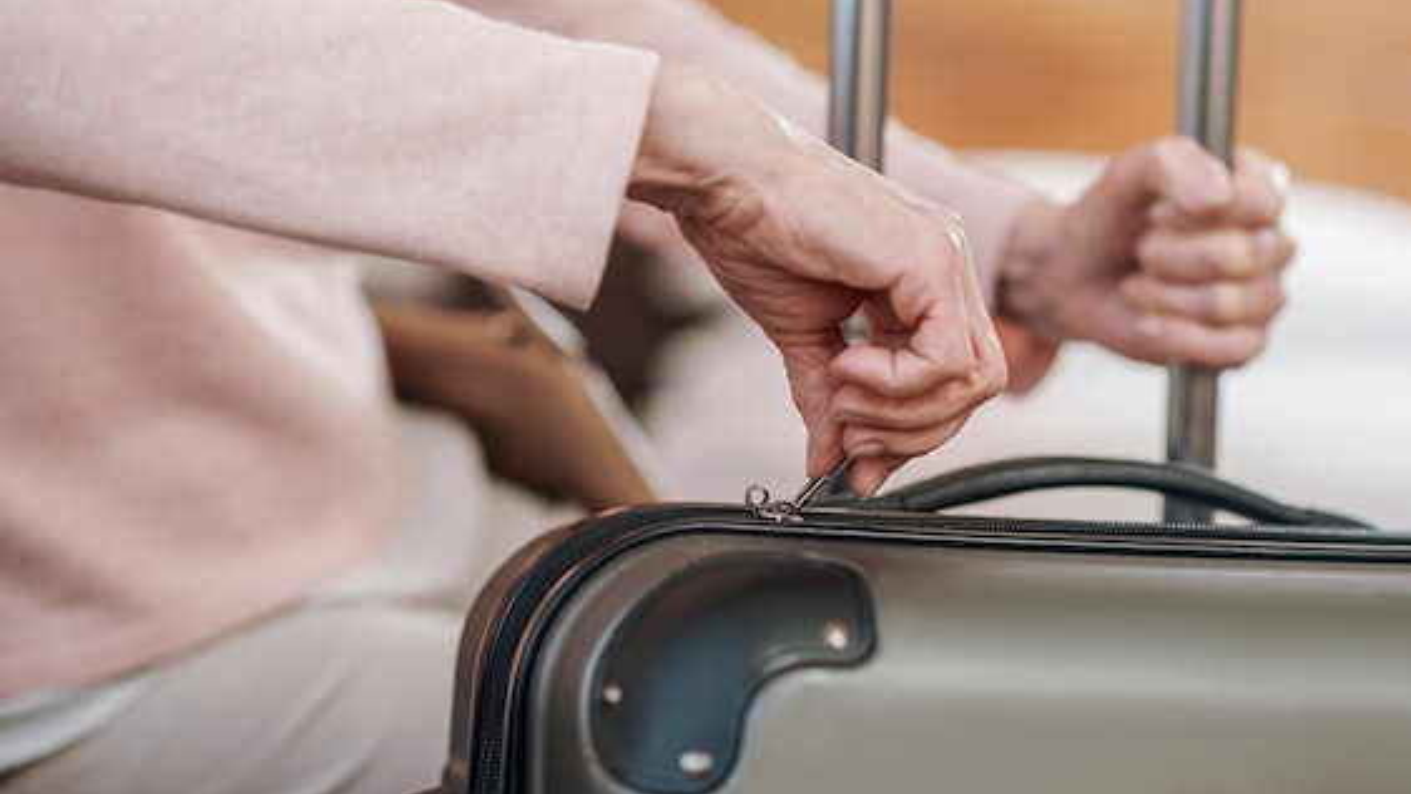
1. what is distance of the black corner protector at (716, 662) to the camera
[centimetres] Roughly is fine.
The black corner protector at (716, 662) sits about 77 centimetres away.
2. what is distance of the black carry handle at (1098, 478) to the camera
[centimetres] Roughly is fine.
The black carry handle at (1098, 478) sits about 89 centimetres away.
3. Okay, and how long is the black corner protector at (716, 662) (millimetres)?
Roughly 86 millimetres.
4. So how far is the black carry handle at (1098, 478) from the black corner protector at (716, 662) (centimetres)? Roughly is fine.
Best guess: 18 centimetres.
